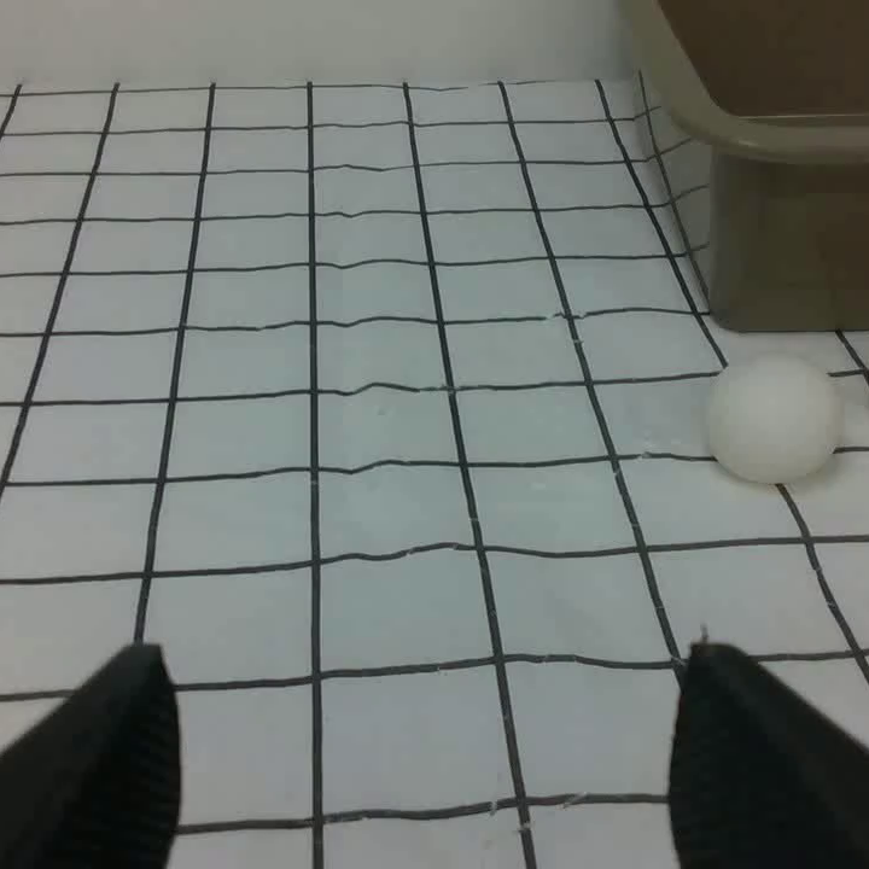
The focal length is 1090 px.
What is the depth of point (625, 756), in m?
0.269
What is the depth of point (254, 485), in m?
0.340
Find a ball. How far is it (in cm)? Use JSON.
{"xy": [773, 408], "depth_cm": 32.3}
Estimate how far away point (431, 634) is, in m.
0.296
